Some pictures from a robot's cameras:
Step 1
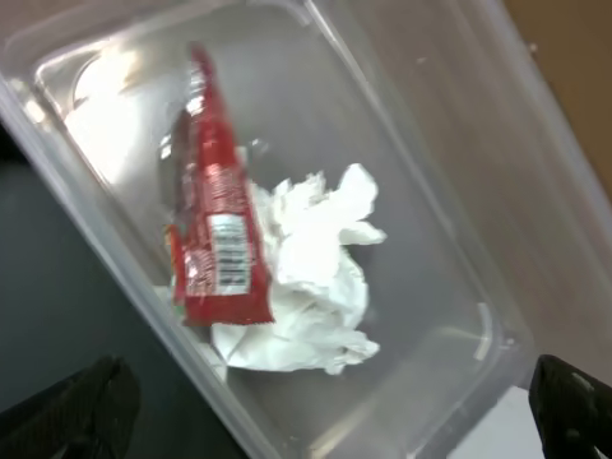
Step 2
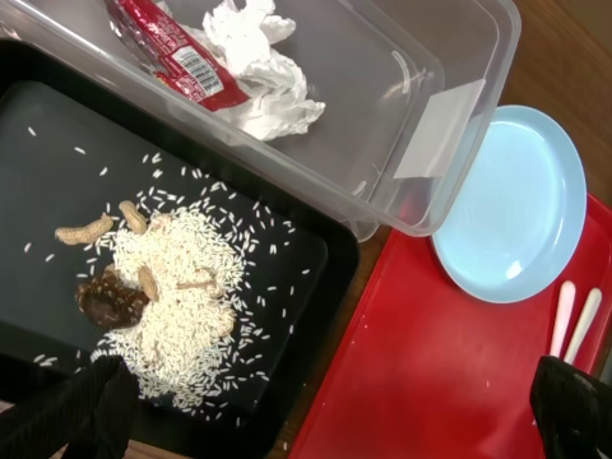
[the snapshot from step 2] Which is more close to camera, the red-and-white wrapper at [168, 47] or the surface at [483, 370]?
the red-and-white wrapper at [168, 47]

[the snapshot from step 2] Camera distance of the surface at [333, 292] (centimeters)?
~32.9 cm

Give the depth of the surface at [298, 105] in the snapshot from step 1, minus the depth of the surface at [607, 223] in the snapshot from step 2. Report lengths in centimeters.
-19.4 cm

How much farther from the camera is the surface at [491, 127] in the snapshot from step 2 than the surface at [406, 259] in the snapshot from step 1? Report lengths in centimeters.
12.9 cm

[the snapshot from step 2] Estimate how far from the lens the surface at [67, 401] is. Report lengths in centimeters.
~7.5 cm

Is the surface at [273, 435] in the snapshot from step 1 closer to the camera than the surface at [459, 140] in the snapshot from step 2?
yes

